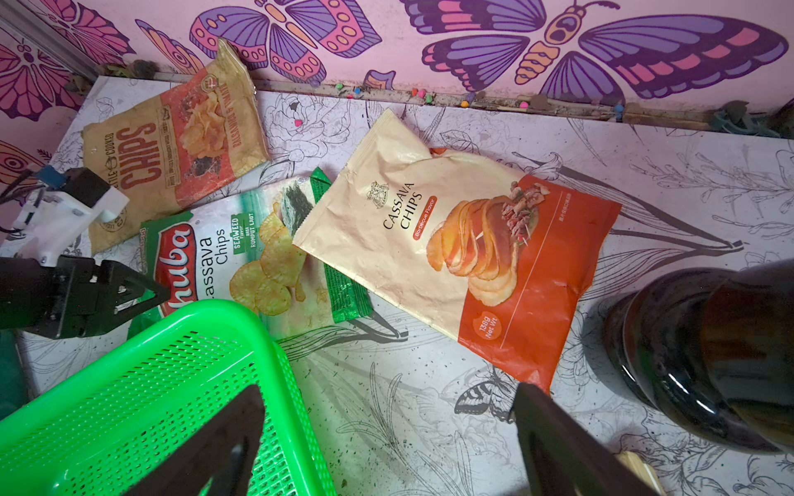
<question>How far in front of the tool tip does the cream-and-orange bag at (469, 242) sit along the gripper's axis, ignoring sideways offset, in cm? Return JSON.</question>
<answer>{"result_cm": 20.5}</answer>
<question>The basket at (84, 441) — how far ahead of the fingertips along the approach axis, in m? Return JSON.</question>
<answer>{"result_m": 0.108}</answer>
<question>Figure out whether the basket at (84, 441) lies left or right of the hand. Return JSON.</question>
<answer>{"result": "left"}</answer>
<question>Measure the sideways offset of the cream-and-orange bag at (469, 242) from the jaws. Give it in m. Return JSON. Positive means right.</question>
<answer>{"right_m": 0.083}</answer>
